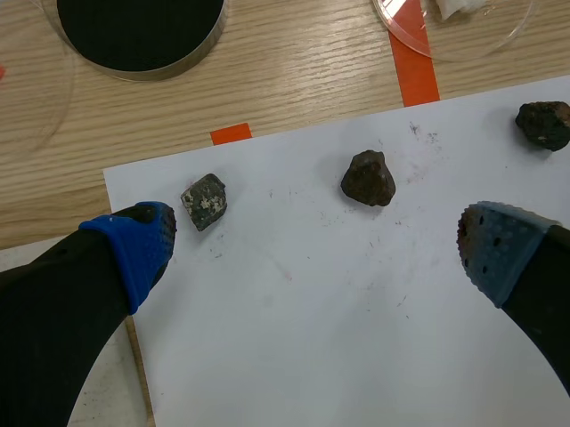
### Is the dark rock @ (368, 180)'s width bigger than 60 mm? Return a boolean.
False

